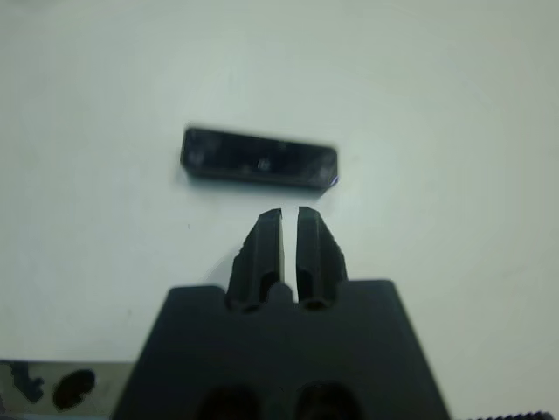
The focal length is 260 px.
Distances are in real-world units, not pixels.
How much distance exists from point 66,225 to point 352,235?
160 mm

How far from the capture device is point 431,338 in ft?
0.53

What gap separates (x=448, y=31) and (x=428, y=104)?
0.287 ft

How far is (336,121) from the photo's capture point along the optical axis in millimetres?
180

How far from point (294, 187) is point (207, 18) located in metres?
0.14

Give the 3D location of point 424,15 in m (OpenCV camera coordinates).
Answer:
(0.119, -0.183, 0.222)

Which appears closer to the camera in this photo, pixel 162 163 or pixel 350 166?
pixel 162 163

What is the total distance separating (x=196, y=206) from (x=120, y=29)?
5.03 inches

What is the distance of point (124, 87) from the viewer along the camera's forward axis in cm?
15.5

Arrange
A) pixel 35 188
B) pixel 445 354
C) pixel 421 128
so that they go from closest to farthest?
1. pixel 35 188
2. pixel 445 354
3. pixel 421 128

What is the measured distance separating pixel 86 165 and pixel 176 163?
47mm

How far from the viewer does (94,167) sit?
0.467 feet

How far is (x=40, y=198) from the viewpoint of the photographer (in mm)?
134

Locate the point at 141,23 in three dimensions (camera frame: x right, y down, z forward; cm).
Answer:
(-9.6, -13.2, 16.6)

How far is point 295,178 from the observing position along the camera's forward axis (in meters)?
0.15

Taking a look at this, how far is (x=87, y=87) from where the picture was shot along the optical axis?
0.494 feet

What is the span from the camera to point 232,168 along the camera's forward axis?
139 millimetres

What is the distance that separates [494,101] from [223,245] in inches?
9.89

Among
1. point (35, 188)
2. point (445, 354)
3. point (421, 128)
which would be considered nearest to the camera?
point (35, 188)

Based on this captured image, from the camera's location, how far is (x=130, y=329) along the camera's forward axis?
0.13 m

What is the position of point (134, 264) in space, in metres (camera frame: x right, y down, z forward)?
(-0.081, 0.021, 0.137)

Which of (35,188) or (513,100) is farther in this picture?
(513,100)

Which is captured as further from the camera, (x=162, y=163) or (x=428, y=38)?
(x=428, y=38)
